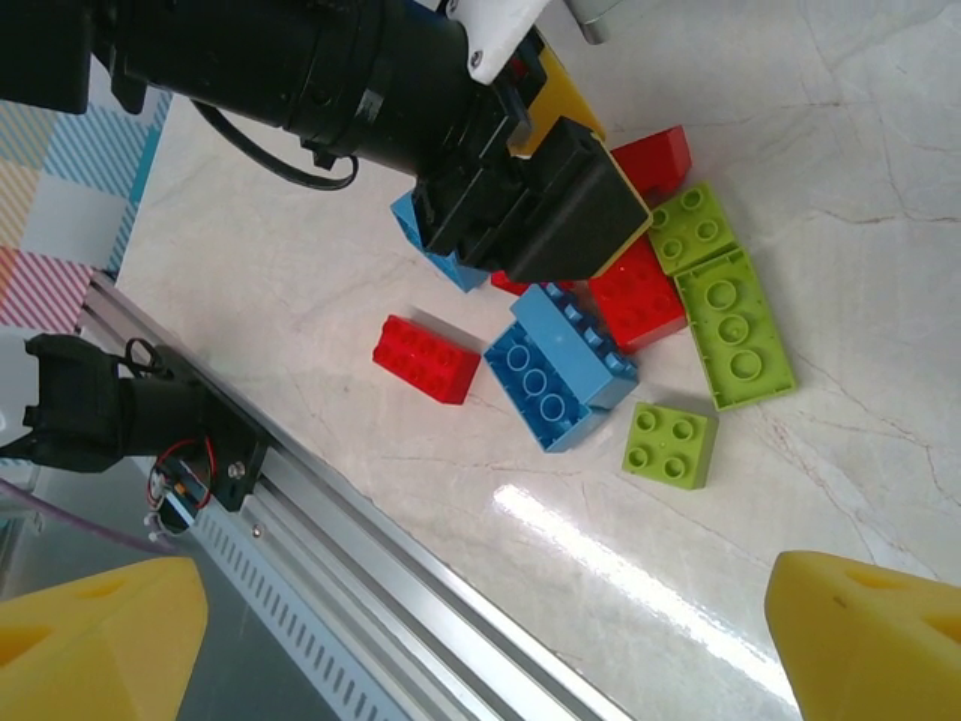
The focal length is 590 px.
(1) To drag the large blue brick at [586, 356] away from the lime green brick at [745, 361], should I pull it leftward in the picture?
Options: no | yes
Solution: yes
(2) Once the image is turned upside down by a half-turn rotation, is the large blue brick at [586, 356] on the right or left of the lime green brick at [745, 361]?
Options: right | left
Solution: right
